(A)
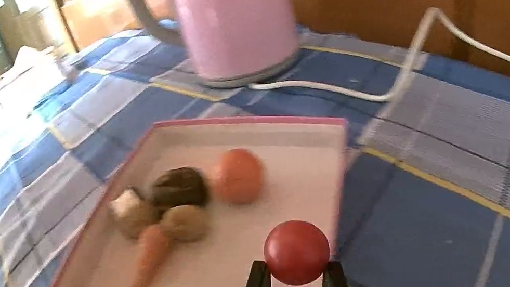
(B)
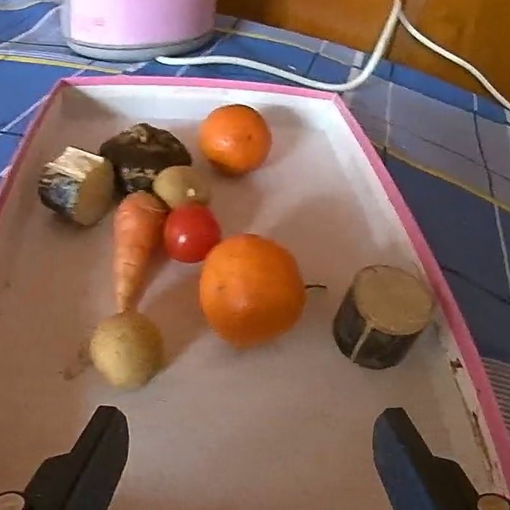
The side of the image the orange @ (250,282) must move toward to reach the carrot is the left.
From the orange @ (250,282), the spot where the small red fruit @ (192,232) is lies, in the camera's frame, 2.4 cm left, 2.1 cm up and 3.2 cm forward.
